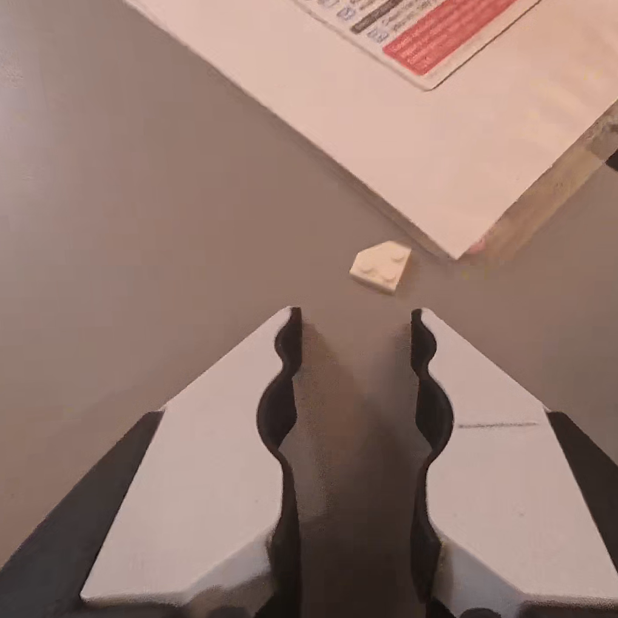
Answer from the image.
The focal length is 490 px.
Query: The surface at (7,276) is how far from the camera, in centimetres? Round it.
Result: 17cm
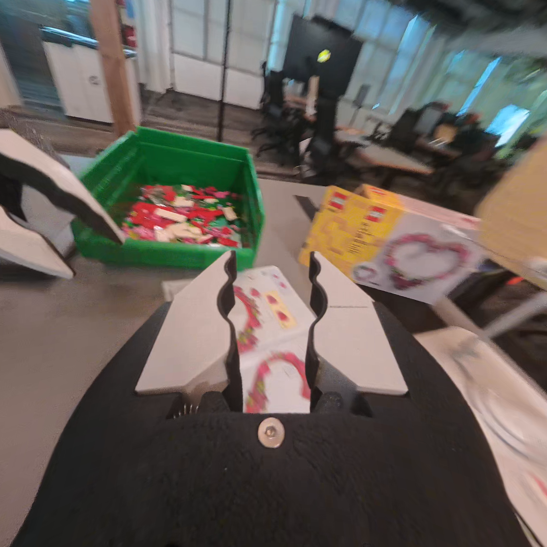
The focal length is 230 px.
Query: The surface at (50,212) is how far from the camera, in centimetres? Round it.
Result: 33cm
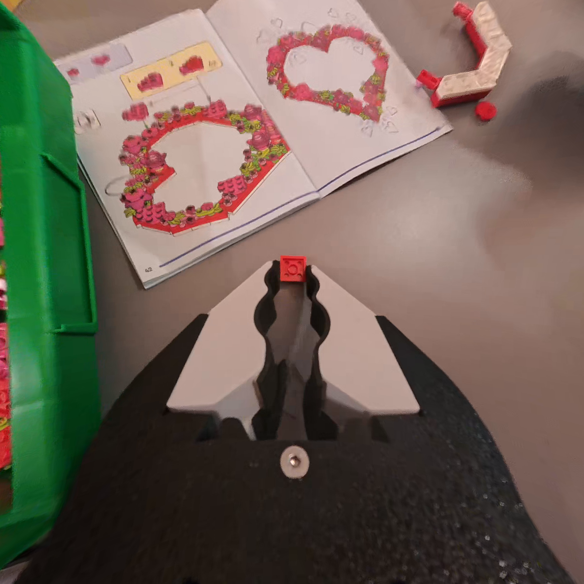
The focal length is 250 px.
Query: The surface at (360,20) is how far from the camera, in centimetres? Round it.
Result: 20cm
